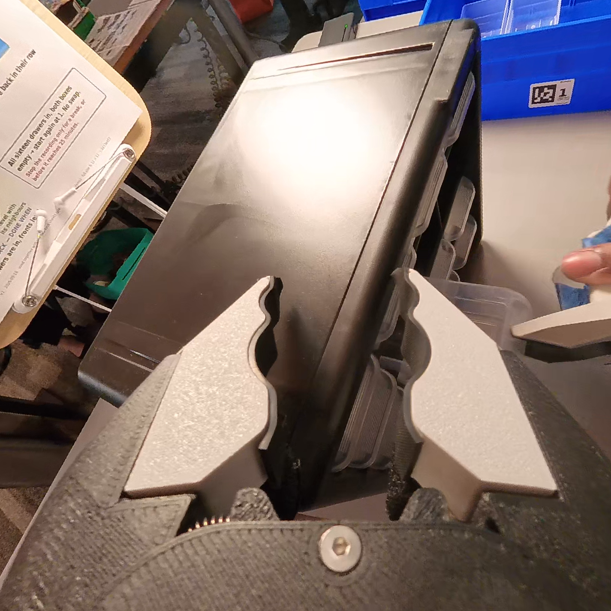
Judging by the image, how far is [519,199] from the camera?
1.161 feet

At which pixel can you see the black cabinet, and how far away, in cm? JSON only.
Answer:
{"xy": [306, 180], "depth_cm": 18.8}

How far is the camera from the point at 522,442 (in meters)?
0.064

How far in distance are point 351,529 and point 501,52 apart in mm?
447

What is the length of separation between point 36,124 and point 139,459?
43.8cm

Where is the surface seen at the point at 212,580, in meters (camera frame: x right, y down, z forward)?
(-0.012, 0.038, 0.047)

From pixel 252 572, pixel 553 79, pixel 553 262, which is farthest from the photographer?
pixel 553 79

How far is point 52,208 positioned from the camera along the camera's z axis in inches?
15.64

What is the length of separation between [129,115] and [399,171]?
0.395 m

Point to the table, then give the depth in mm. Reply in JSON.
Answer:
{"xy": [552, 171], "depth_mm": 350}

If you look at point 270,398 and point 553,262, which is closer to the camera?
point 270,398

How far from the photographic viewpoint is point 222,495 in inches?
2.61

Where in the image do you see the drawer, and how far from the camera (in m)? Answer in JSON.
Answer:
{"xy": [485, 299], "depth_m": 0.208}

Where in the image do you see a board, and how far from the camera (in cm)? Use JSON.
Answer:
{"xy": [17, 127], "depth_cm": 37.0}

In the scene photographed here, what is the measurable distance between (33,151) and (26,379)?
2365 millimetres

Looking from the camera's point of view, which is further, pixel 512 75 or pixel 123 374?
pixel 512 75

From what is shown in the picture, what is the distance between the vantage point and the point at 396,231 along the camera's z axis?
0.152 meters

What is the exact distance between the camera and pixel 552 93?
0.353 m

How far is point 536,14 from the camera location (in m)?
0.423

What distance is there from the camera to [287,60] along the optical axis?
0.808 ft

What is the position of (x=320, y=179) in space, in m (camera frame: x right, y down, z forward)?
(0.010, -0.065, 0.183)
